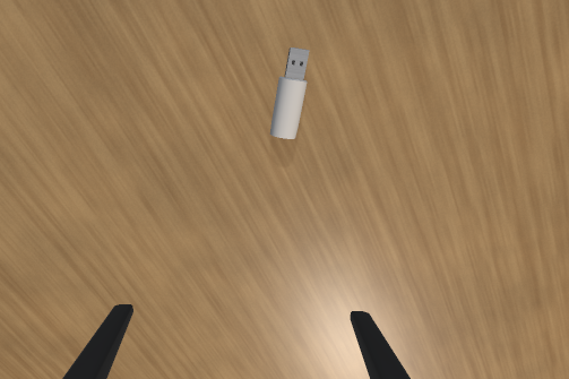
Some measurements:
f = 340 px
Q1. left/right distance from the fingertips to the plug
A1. 0.020 m right.

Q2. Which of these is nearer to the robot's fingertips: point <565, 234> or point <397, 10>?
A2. Point <397, 10>.

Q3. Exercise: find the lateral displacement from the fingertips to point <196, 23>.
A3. 0.021 m left.

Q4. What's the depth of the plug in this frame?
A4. 0.145 m.

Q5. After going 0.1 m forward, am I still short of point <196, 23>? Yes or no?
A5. No.

